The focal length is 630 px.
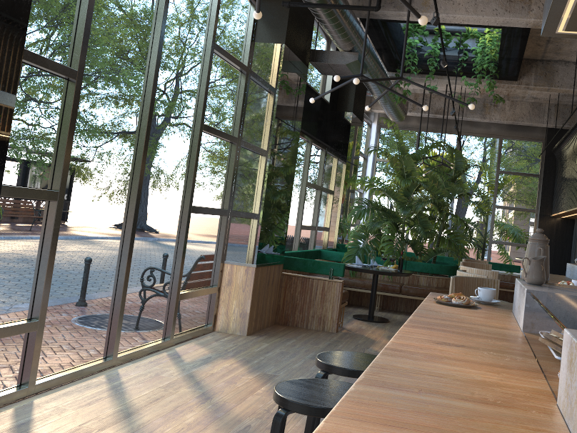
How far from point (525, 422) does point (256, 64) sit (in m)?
6.52

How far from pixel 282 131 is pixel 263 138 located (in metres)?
0.36

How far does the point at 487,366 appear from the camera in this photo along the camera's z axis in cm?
153

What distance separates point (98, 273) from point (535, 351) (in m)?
3.97

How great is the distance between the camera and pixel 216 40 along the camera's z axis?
646 centimetres

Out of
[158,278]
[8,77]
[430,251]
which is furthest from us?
[430,251]

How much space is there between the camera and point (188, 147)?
6.22m

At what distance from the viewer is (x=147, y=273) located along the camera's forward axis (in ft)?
19.0

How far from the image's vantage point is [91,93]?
4.68 meters

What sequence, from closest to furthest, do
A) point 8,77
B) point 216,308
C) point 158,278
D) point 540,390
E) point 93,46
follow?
point 540,390 → point 8,77 → point 93,46 → point 158,278 → point 216,308

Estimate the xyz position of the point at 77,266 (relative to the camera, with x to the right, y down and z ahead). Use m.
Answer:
(-1.50, 0.35, 4.82)

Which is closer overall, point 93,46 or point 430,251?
point 93,46

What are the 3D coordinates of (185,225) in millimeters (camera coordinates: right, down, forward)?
(-976, 79, 6264)

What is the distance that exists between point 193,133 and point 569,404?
5476 mm

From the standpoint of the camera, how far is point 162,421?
415 cm

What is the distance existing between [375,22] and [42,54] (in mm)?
5129

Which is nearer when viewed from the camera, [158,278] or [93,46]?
[93,46]

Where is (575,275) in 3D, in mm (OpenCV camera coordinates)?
(2871, 599, 6102)

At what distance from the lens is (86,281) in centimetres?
495

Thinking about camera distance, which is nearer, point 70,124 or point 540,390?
point 540,390

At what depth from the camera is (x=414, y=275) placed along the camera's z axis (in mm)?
11579

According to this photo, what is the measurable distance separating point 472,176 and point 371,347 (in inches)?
289

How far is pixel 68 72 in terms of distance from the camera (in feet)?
14.2
